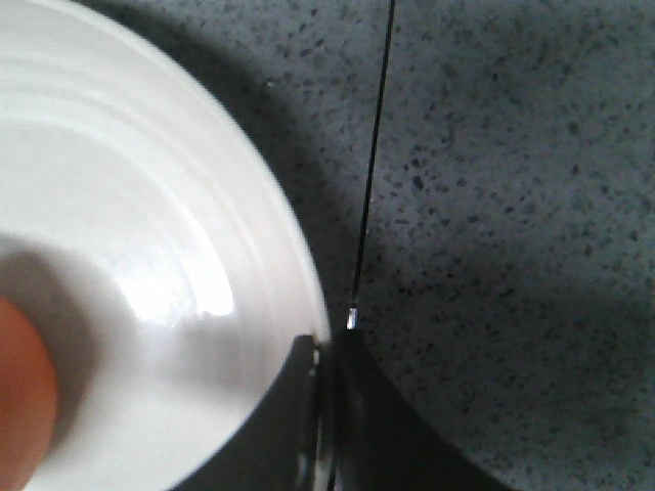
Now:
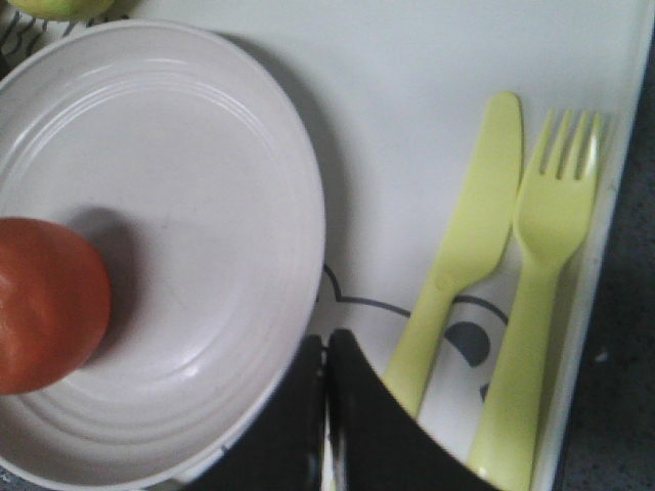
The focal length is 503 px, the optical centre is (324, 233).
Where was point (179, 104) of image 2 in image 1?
out of view
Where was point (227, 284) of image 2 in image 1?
out of view
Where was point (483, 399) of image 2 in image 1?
out of view
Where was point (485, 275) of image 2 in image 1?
out of view
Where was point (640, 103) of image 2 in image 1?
out of view
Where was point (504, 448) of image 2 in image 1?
out of view
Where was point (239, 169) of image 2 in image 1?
out of view
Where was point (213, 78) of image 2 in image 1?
out of view
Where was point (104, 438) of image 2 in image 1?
out of view
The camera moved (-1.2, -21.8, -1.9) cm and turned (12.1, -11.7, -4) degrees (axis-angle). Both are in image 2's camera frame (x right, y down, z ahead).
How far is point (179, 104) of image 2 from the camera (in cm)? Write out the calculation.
In image 1: out of view, so can't triangulate
Estimated depth ≈ 23.9 cm
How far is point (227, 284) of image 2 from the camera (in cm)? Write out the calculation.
In image 1: out of view, so can't triangulate
Estimated depth ≈ 21.7 cm
